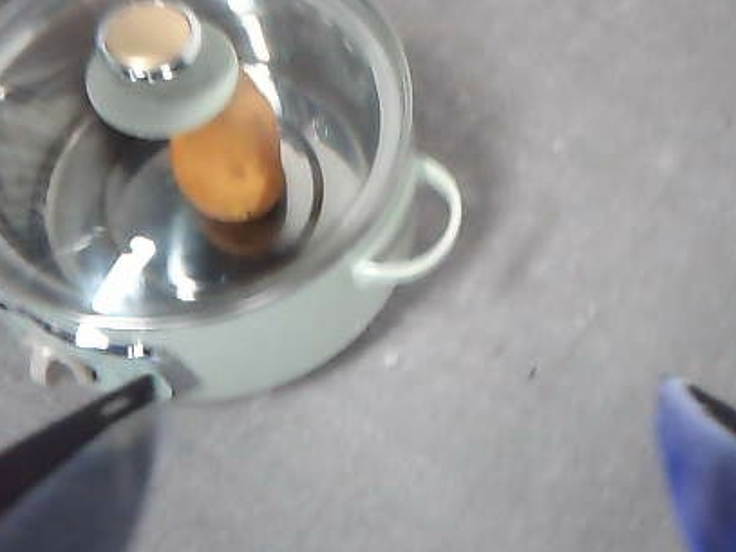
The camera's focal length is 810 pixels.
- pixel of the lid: (324, 40)
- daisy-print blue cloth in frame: No
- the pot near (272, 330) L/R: Left
